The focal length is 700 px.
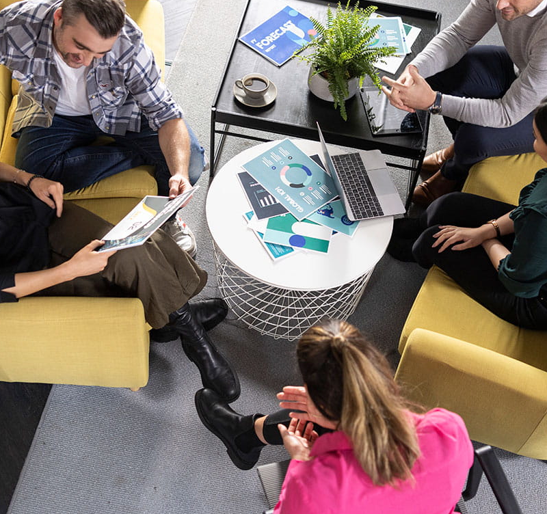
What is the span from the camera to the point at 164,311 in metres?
2.28

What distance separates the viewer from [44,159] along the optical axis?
248 cm

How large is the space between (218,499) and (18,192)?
1.20m

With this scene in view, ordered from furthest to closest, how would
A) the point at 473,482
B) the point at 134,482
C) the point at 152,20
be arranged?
1. the point at 152,20
2. the point at 134,482
3. the point at 473,482

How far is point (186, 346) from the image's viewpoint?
8.26 ft

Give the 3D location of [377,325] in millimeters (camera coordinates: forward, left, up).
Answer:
(2750, -405, -268)

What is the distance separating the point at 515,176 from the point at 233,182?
1.09 meters

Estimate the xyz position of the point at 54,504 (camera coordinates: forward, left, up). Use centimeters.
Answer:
(225, 71, -80)

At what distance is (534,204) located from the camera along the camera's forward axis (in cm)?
211

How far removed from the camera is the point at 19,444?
2.38 metres

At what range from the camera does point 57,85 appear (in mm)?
2406

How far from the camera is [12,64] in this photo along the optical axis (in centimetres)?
232

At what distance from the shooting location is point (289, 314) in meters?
2.72

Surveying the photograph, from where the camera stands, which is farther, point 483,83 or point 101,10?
point 483,83

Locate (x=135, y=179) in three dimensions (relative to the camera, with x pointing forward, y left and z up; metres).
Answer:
(2.57, 0.51, 0.29)

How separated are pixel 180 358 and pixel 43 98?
3.48 feet

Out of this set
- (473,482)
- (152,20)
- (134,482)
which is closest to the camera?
(473,482)

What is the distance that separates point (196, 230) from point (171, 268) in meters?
0.69

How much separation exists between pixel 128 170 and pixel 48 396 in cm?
87

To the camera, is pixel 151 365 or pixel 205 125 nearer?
pixel 151 365

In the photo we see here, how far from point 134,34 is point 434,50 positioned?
1217 mm

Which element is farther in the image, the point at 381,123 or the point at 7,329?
the point at 381,123

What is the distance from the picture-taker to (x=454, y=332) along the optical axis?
2.30 meters
